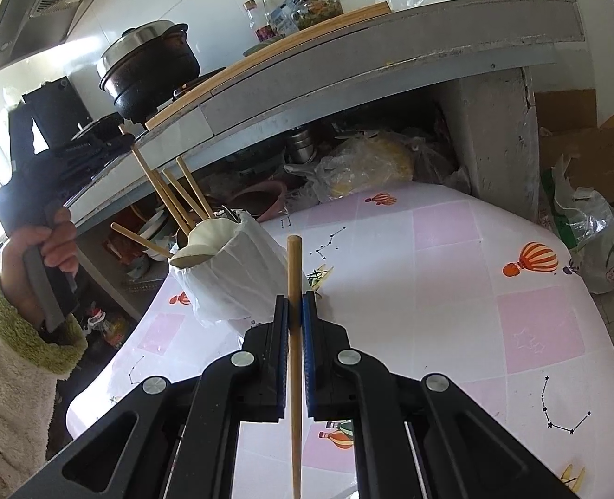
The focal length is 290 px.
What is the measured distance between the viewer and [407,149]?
0.57 m

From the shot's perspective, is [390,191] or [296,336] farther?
[390,191]

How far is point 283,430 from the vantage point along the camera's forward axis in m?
0.27

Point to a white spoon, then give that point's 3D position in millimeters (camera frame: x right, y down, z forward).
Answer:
(198, 240), at (-107, -8, 269)

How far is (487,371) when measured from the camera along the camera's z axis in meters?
0.22

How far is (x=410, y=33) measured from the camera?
0.833 feet

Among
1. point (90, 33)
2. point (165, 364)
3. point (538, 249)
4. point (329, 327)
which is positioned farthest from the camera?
point (90, 33)

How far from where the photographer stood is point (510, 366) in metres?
0.21

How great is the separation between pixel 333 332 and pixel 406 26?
350 mm

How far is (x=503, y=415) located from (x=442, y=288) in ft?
0.57

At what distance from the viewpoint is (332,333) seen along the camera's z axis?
0.10 metres

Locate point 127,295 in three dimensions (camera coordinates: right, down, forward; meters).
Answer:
(-0.796, 0.217, 1.086)

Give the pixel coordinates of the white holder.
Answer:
[232,262]

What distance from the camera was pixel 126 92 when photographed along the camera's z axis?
1.746ft

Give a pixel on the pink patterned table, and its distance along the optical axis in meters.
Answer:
[435, 279], 0.334 meters

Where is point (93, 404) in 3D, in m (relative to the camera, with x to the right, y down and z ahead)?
(-0.380, 0.292, 0.353)

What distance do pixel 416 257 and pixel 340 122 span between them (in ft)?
1.88

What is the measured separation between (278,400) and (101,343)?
1.49 m

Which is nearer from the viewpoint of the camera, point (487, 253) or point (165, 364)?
point (487, 253)

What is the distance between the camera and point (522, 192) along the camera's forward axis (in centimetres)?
40.2
